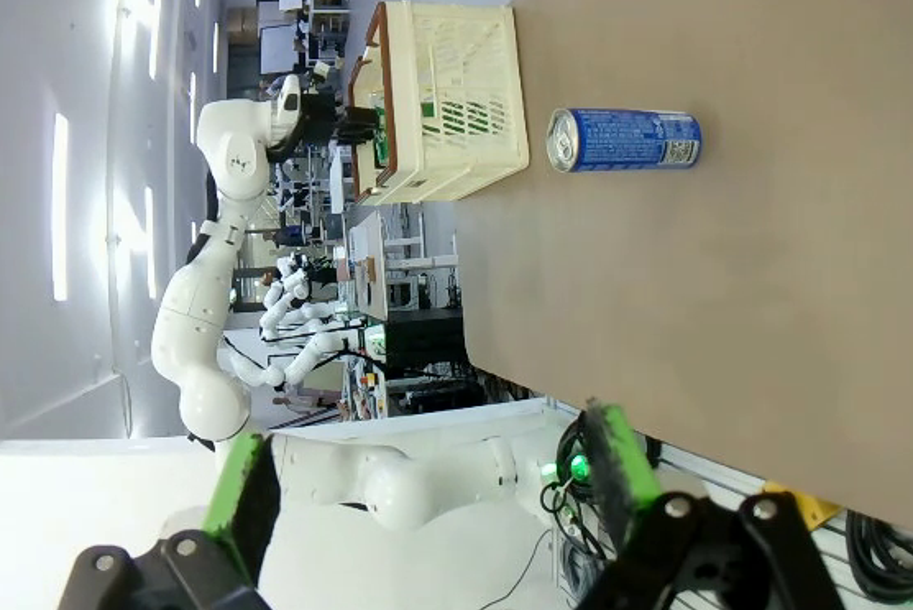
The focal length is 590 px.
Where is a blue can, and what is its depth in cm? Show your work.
Position in the image: (626, 137)
Edges: (623, 110), (623, 170)
Apparent span = 170 − 110 = 60 px
True span ≈ 5.0 cm
Distance = focal length × true span / apparent span = 590 × 5.0 / 60 = 49.2 cm
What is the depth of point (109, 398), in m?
3.359
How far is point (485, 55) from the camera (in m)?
0.819
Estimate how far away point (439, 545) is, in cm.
130.0
